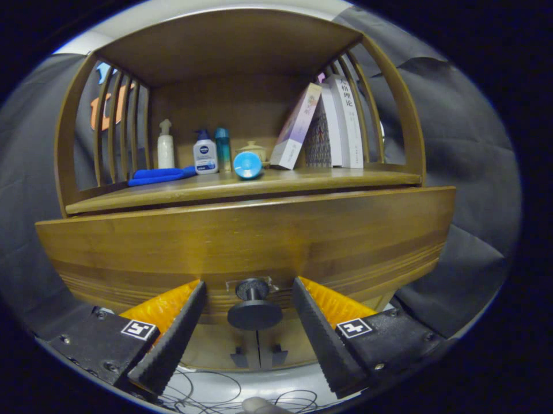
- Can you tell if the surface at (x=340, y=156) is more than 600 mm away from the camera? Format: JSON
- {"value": false}
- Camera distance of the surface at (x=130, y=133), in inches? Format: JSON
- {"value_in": 12.1}
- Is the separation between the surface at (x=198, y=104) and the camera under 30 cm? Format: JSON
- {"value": false}
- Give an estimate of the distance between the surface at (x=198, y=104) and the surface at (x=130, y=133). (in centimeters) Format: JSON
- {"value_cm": 21.9}
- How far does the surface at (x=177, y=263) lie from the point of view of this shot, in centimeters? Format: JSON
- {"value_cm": 12.8}
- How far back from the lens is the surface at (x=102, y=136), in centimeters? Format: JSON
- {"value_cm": 21.0}
